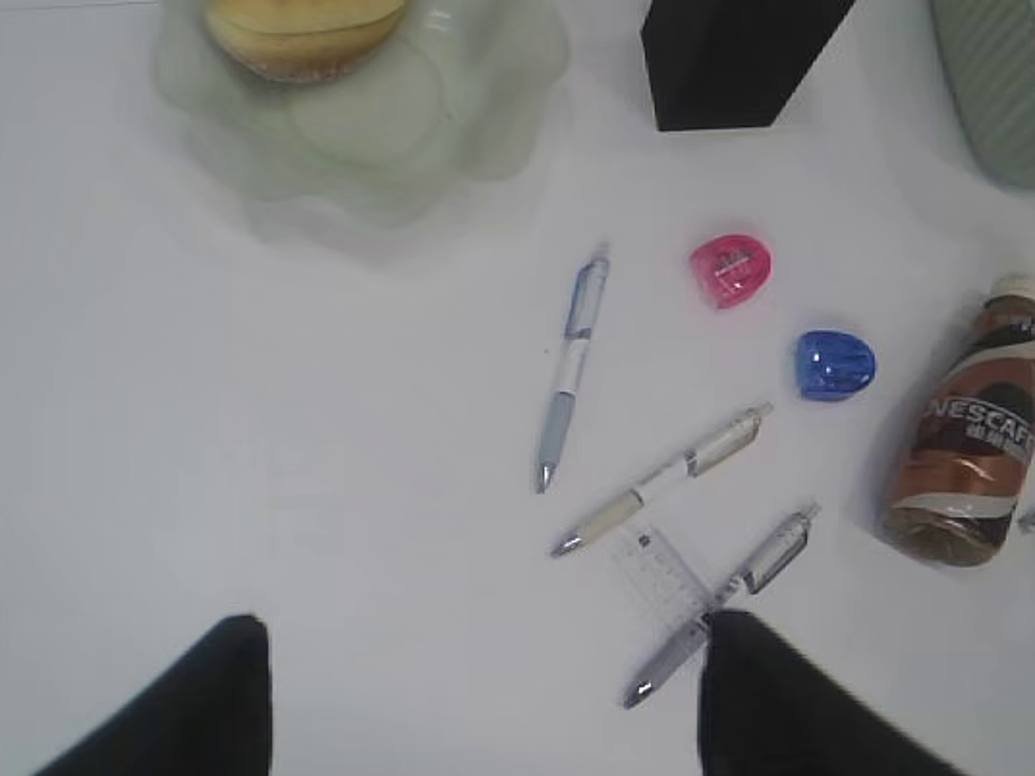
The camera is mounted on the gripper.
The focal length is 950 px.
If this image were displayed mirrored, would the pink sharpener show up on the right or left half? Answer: left
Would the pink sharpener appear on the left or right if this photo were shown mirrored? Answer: left
